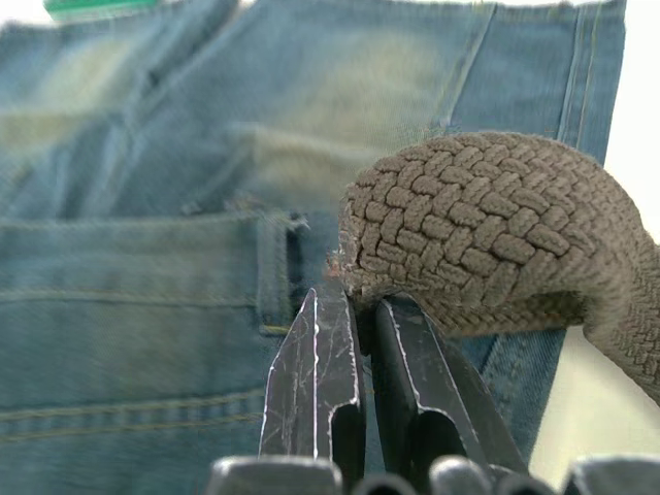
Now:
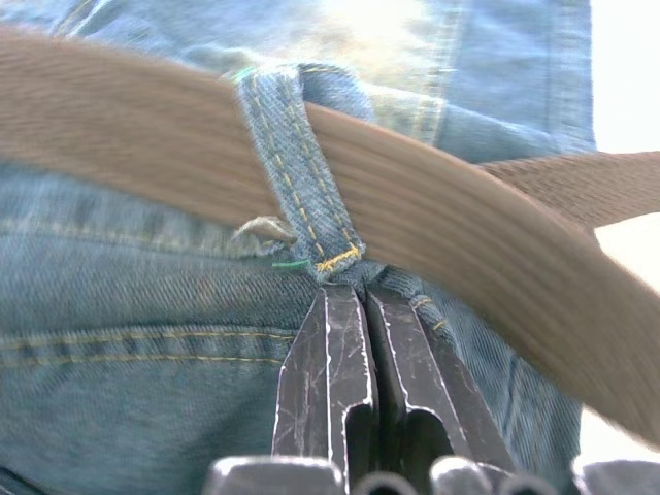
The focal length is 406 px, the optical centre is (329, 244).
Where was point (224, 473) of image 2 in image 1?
on the gripper
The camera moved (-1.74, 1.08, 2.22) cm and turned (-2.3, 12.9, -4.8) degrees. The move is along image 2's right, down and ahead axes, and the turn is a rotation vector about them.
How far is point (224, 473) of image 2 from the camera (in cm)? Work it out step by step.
Same point in image 1: it moves with the camera, so can't triangulate
Depth by eye ≈ 4.7 cm
